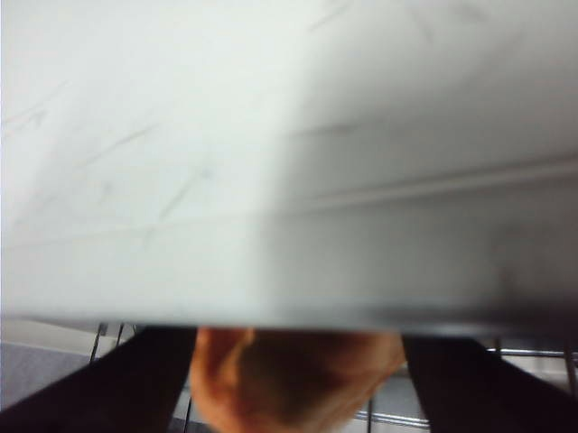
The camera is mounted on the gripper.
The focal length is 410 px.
the golden-orange bread lateral offset from jaws (centimeters): left 1.3
